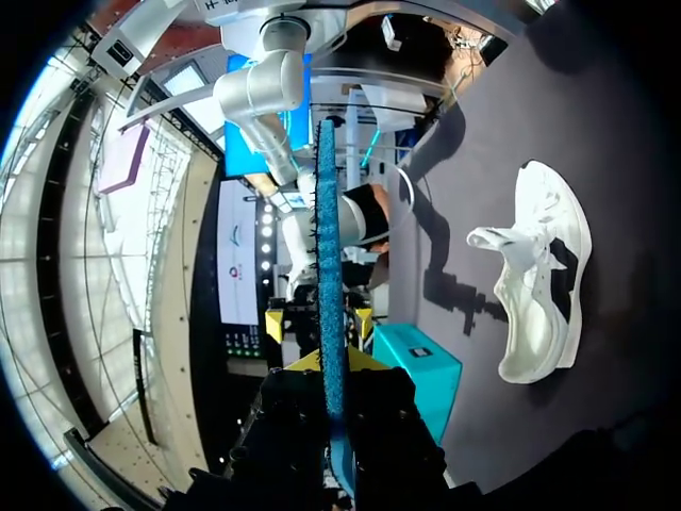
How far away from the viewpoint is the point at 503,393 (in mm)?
276

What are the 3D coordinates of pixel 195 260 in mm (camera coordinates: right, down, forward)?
(-3824, -17, 5167)

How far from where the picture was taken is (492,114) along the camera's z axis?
0.958 feet

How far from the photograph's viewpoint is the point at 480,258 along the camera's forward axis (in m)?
0.40

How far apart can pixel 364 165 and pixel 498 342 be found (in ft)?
17.80

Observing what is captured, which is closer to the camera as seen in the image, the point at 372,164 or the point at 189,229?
the point at 372,164

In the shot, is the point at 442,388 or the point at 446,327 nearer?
the point at 442,388

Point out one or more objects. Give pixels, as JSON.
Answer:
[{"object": "shoe", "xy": [538, 277]}]

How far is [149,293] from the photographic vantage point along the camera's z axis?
13.739 feet

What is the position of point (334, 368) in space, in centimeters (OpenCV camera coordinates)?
(-0.1, 3.5, 6.7)

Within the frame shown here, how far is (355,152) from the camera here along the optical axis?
84.40 inches

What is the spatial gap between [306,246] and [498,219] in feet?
1.28

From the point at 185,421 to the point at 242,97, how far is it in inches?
271.10

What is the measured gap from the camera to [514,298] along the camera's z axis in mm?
219

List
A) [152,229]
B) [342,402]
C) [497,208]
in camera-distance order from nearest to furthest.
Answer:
[342,402], [497,208], [152,229]

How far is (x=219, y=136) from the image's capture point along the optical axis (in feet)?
11.10

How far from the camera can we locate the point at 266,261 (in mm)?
6424

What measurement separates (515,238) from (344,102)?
3678 millimetres
